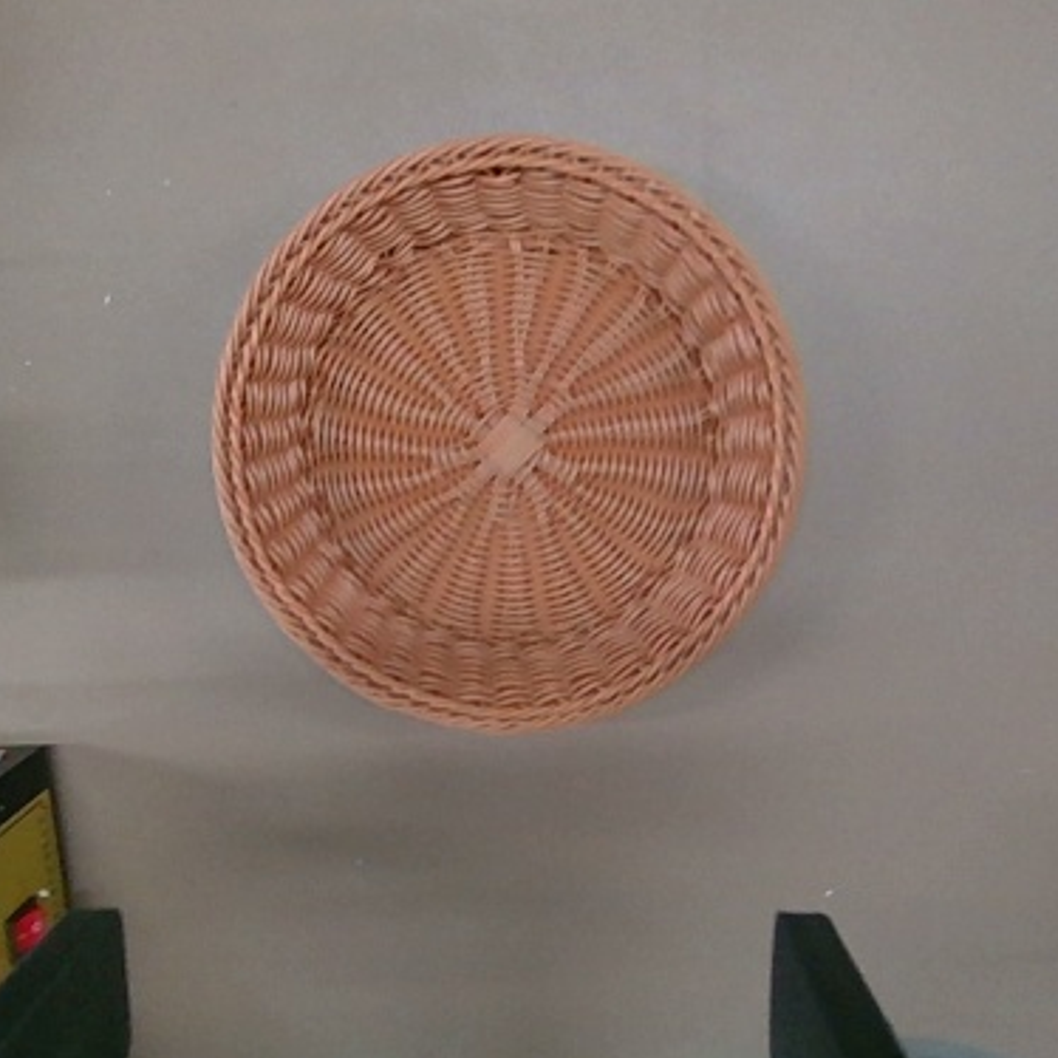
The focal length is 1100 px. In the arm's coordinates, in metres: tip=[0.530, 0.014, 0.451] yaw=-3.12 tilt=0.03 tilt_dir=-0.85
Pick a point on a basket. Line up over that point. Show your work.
Basket: at (507, 431)
Spot straight below the gripper: (530, 562)
Offset right in the picture ≈ -0.011 m
Offset up in the picture ≈ 0.070 m
Picture right, in the arm's axes = (cos(yaw), sin(yaw)) = (cos(-3.12), sin(-3.12)) = (-1.000, -0.022)
Picture up, in the arm's axes = (-sin(yaw), cos(yaw)) = (0.022, -1.000)
Move = offset right × picture right + offset up × picture up = -0.011 × (-1.000, -0.022) + 0.070 × (0.022, -1.000) = (0.013, -0.070) m
Target = tip + move = (0.530, 0.014) + (0.013, -0.070) = (0.543, -0.056) m
Length of the move = √(0.013² + (-0.070)²) = 0.071 m
Already lined up (within 0.02 m)? 0.071 ≥ 0.02, so no
